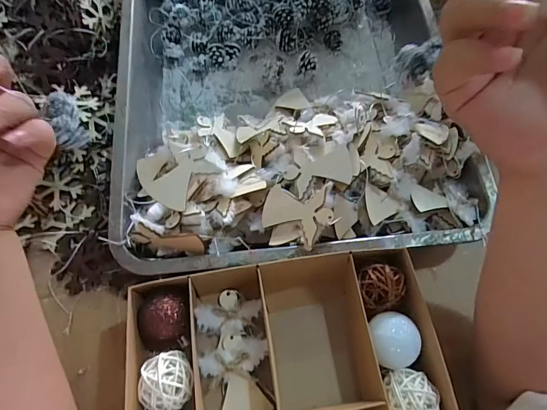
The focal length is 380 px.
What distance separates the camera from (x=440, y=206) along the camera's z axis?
351 millimetres

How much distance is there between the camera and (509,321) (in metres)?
0.24

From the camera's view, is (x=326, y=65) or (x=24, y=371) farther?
(x=326, y=65)

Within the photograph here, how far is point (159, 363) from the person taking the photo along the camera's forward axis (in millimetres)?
259

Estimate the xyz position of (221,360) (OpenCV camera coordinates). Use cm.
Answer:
(-3.8, 11.5, 28.3)

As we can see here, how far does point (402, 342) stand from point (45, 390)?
24.0 centimetres

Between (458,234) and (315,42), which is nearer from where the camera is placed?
(458,234)

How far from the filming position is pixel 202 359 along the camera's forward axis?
285 millimetres

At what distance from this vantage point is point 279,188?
1.120ft

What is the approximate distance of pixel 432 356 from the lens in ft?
0.87

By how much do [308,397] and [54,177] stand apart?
327mm

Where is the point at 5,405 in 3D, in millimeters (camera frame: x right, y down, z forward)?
(-156, 117, 225)

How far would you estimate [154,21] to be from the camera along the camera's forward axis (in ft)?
1.52

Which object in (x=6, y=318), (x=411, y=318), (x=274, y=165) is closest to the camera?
(x=6, y=318)

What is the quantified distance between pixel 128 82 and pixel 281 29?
18.8 centimetres

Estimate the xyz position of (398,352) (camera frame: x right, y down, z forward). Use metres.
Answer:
(0.089, 0.105, 0.271)

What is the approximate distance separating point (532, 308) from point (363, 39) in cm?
37.1

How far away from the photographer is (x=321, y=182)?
0.34 m

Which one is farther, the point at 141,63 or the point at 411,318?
the point at 141,63

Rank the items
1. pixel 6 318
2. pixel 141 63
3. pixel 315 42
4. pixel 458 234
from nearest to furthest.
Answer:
pixel 6 318 < pixel 458 234 < pixel 141 63 < pixel 315 42

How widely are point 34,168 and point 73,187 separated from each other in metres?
0.15

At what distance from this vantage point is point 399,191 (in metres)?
0.35

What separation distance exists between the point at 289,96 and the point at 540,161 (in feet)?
0.99
